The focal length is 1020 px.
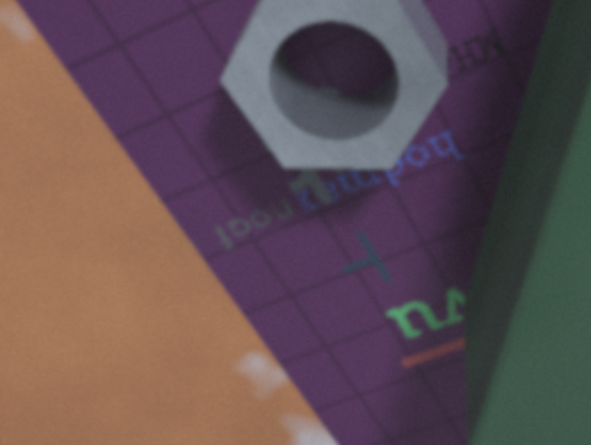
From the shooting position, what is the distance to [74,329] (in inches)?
7.12

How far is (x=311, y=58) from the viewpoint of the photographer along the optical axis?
0.15 m

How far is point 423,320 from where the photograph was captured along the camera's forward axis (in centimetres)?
17.1

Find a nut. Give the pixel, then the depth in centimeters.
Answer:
(322, 115), 14.4 centimeters

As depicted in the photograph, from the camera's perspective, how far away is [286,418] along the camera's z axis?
18.7cm

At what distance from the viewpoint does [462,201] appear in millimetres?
157

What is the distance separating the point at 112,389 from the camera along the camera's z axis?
0.19 m
